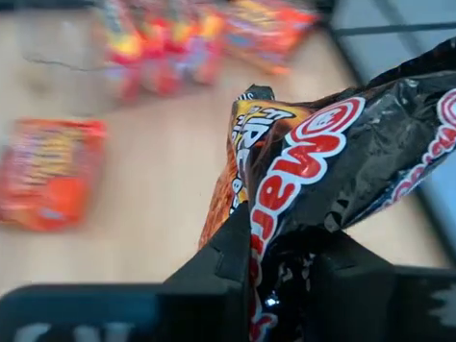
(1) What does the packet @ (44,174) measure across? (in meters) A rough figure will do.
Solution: Roughly 0.10 m.
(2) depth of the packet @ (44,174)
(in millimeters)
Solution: The depth is 361 mm.
